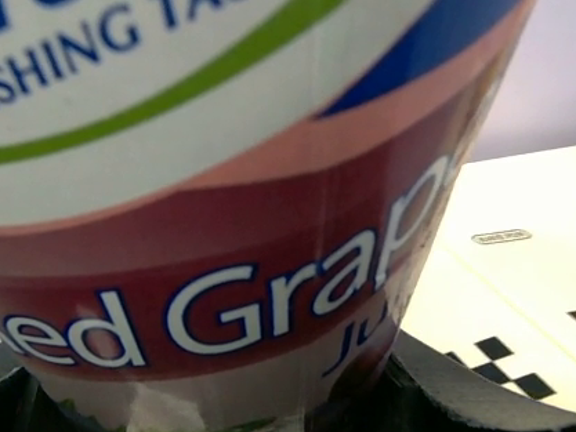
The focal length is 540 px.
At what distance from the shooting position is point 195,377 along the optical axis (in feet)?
0.22

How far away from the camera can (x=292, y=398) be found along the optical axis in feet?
0.25

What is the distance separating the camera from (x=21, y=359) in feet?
0.23

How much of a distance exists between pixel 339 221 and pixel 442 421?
0.099ft

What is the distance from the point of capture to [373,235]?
0.06 metres

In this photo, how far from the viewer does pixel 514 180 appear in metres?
0.40

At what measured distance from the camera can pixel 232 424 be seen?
78mm

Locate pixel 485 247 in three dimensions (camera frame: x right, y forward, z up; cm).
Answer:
(11.5, 32.3, -1.9)

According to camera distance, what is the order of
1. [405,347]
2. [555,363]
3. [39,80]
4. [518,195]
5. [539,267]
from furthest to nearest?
[518,195], [539,267], [555,363], [405,347], [39,80]

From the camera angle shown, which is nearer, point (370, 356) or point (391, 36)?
point (391, 36)

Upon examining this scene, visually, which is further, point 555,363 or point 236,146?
point 555,363

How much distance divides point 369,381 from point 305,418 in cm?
1.2

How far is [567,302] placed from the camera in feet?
0.92

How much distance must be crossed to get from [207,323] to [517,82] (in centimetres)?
43.0

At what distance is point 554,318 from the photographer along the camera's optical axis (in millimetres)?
271

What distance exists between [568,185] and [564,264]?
106 millimetres

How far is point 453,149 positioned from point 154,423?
56 mm

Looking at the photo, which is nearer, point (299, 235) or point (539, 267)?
point (299, 235)

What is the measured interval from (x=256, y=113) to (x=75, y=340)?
37 millimetres

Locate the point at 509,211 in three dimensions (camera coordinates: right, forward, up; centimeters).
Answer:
(14.4, 36.2, 0.2)

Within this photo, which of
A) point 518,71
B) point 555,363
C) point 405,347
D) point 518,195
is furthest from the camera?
point 518,71

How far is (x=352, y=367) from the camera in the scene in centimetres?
7.9

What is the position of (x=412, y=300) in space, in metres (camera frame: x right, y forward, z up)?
(0.062, 0.276, -0.043)
